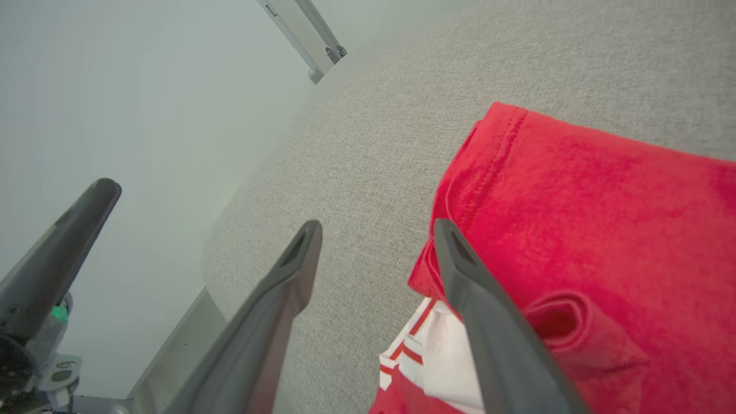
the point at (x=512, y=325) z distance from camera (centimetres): 6.5
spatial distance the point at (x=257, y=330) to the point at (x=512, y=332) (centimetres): 5.9
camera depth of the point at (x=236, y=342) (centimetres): 6.3
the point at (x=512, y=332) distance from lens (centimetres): 6.4
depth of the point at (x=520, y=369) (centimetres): 5.8
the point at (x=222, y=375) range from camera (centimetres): 5.7
